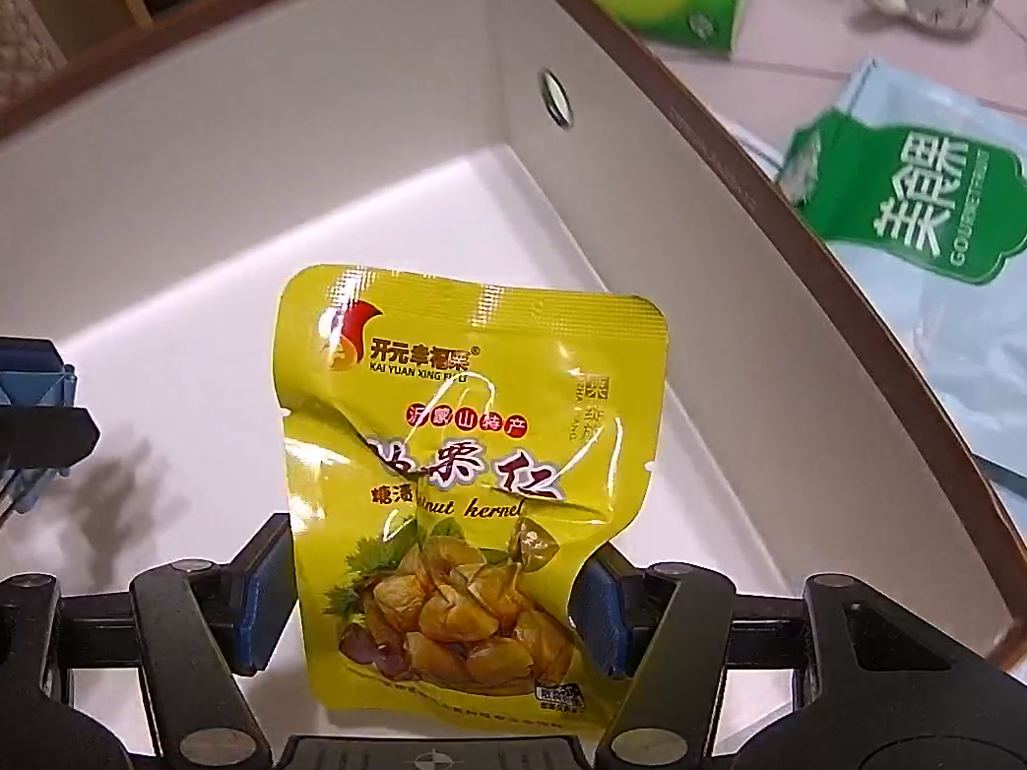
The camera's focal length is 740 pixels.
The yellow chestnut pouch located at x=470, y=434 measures 6.3 cm across.
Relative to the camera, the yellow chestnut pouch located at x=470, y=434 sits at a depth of 13.1 cm.
